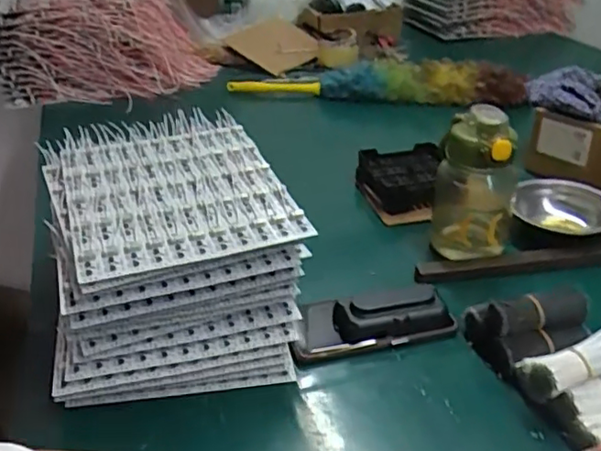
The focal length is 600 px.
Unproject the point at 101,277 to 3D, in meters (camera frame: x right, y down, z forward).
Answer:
(-0.157, 0.041, 0.466)

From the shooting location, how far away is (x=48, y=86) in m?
1.15

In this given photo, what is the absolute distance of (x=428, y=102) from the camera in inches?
42.41

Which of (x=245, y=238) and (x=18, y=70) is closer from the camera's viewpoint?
(x=245, y=238)

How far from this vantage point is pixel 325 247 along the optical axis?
1501mm

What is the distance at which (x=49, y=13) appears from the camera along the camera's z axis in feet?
3.56

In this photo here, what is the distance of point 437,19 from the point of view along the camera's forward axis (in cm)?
134.6

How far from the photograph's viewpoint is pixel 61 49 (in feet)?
3.66

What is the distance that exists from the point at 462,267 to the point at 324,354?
202 millimetres

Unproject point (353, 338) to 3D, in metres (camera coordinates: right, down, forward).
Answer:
(0.050, 0.107, 0.565)

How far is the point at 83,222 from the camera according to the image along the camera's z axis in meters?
0.52

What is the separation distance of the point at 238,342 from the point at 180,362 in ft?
0.17

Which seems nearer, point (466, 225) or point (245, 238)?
point (245, 238)

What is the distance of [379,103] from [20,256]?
1013 mm

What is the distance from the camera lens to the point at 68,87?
1.15 metres

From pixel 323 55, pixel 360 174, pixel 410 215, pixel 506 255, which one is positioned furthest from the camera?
pixel 323 55

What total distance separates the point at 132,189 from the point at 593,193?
543 mm

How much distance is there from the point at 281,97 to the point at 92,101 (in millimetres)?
366

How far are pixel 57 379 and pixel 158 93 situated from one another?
31.38 inches

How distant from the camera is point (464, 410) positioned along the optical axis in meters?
0.51

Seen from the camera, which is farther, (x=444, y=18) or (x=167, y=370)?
(x=444, y=18)

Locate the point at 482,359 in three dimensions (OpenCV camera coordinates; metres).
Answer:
(0.169, 0.125, 0.557)

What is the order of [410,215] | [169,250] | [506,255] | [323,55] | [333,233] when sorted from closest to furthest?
1. [169,250]
2. [506,255]
3. [410,215]
4. [323,55]
5. [333,233]
